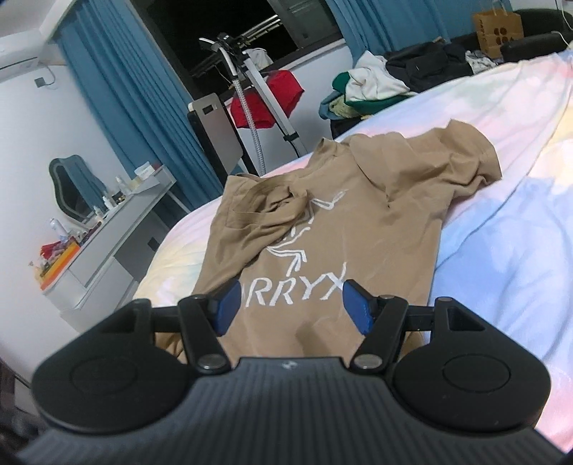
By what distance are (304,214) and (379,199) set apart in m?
0.116

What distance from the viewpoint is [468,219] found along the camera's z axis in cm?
24.1

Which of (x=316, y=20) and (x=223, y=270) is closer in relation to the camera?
(x=223, y=270)

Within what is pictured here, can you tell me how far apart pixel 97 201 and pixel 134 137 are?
0.558 meters

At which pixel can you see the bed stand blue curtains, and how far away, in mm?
(118, 107), 1534 mm

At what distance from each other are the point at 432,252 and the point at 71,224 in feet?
5.731

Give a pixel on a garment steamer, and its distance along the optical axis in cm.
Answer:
(261, 89), 101.9 cm

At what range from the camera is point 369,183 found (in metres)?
0.379

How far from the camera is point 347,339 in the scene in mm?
207

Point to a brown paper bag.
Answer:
(495,26)

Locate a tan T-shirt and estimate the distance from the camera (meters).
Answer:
[358,222], 0.330 meters

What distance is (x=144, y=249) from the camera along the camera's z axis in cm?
173.6

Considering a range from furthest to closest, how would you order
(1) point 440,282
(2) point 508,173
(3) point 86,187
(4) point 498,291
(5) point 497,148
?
(3) point 86,187, (5) point 497,148, (2) point 508,173, (1) point 440,282, (4) point 498,291

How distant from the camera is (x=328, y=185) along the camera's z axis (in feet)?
1.370

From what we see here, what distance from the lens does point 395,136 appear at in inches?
13.78

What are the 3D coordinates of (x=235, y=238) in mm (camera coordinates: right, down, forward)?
(-91, 25, 422)

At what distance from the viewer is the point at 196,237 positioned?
1.806 feet

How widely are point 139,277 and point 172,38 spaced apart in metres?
1.771

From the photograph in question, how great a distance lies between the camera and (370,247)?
0.287m

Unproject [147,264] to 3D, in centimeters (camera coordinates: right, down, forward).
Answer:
(-105.7, 31.1, 172.5)

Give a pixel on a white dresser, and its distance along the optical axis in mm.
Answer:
(118, 229), 1216 mm

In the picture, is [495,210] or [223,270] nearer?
[495,210]
